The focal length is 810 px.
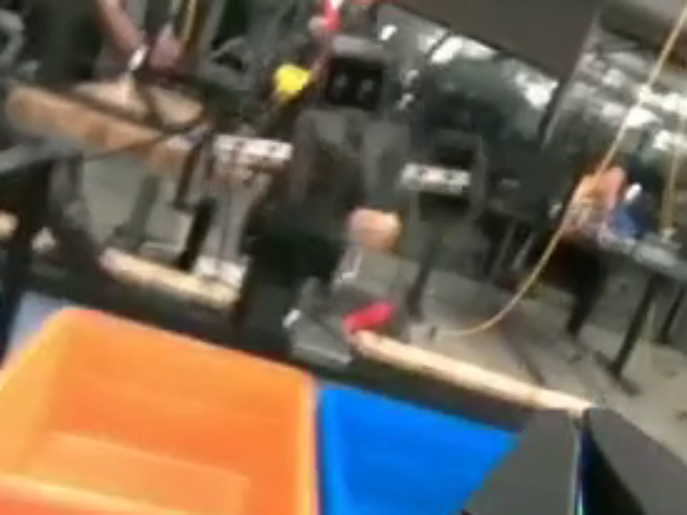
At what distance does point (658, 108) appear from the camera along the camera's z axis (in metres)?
3.948

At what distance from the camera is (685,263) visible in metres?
3.935

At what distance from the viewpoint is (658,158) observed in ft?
12.912

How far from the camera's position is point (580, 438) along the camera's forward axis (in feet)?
0.297

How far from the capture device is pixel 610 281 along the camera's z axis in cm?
387.3

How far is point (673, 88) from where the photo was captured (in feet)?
13.010
